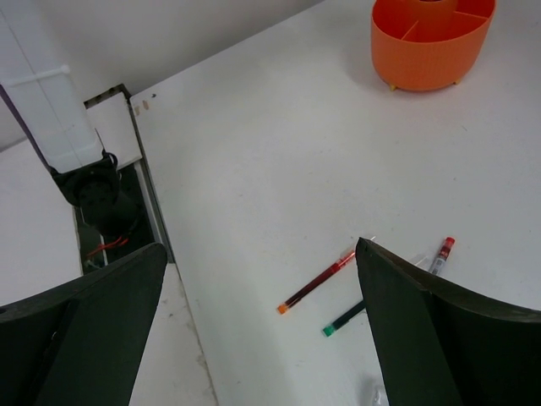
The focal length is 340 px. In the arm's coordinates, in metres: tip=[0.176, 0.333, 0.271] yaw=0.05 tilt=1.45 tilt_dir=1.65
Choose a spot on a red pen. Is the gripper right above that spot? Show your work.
Red pen: pixel (316, 283)
Going straight down, the gripper lands at: (318, 347)
Gap right in the image ≈ 0.003 m
Gap up in the image ≈ 0.067 m
Image right, in the arm's axes = (cos(yaw), sin(yaw)) = (cos(0.05), sin(0.05)) = (0.999, 0.050)
Image up, in the arm's axes = (-sin(yaw), cos(yaw)) = (-0.050, 0.999)
Move = gap right × image right + gap up × image up = 0.003 × (0.999, 0.050) + 0.067 × (-0.050, 0.999) = (0.000, 0.067) m
Target = tip + move = (0.176, 0.333) + (0.000, 0.067) = (0.176, 0.400) m
Distance to move = √(0.000² + 0.067²) = 0.067 m
Lined up (within 0.02 m)? 0.067 ≥ 0.02, so no
